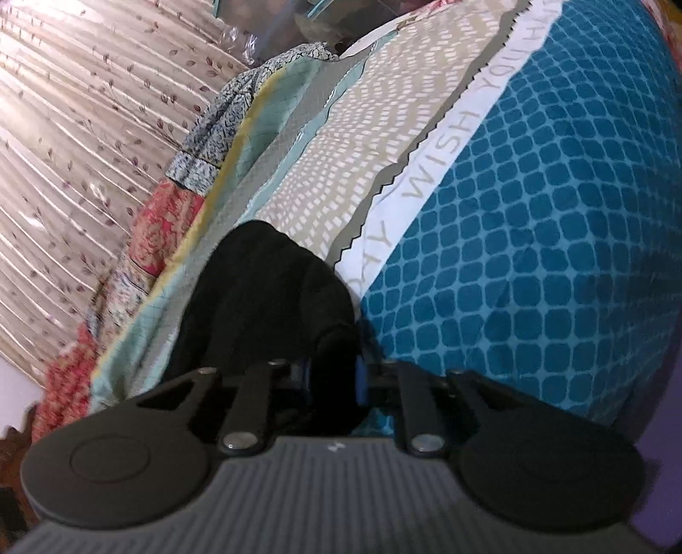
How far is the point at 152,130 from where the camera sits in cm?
112.8

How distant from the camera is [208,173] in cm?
69.9

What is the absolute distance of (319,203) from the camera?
266mm

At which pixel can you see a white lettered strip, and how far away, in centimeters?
(430,179), 15.9 centimeters

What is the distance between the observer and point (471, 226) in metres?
0.125

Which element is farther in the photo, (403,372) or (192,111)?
(192,111)

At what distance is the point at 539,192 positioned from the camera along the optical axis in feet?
0.341

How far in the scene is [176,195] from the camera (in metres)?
0.703

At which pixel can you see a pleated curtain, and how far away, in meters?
[84, 128], 0.963 meters

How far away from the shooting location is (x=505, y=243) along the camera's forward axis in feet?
0.359

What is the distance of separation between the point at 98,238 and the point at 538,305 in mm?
1542

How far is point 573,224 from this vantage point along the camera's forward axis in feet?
0.292

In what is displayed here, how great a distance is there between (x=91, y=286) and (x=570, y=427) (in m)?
1.619

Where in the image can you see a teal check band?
[533,255]

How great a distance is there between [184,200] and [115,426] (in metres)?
0.752

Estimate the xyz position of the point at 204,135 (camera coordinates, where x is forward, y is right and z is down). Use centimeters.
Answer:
(74.7, -35.1, -37.3)

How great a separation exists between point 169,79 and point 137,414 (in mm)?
1526

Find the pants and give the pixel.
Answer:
(255, 290)

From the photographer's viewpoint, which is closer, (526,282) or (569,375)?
(569,375)

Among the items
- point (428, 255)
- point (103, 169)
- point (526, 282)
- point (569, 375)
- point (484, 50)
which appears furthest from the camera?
point (103, 169)

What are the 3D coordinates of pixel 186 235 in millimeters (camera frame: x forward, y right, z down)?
(630, -321, -82)
